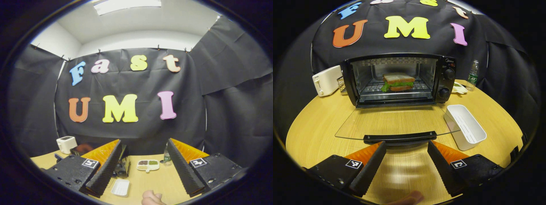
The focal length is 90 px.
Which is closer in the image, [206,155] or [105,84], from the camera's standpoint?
[206,155]

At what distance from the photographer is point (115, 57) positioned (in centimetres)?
100.0

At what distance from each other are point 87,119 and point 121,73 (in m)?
0.67

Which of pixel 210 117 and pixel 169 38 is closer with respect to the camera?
pixel 210 117

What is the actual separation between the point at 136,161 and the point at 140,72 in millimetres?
962

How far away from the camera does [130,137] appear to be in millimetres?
824

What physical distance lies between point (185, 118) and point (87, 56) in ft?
4.95

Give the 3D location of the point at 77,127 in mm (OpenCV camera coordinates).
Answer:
(-647, 295, 819)

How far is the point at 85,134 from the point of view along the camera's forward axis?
80.6 cm

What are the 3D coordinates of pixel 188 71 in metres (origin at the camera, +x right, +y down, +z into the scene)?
(0.594, -0.405, 0.880)

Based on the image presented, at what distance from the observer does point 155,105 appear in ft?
2.83

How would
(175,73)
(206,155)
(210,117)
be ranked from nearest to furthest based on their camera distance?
(206,155)
(210,117)
(175,73)

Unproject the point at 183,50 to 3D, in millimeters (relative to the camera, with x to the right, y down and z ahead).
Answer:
(646, -850, 981)

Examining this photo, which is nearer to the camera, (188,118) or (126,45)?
(188,118)

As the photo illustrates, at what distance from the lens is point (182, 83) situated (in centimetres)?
85.3

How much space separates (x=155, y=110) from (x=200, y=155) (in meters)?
0.79

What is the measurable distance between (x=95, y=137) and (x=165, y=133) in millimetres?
694

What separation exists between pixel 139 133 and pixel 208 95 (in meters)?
0.81

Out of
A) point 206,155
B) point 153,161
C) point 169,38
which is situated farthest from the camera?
point 169,38

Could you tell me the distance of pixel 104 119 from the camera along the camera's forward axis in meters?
0.86

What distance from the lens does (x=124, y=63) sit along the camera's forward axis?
97.5 cm

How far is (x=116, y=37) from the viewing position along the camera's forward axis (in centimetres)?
133.8

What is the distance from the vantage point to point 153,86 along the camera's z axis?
2.943ft
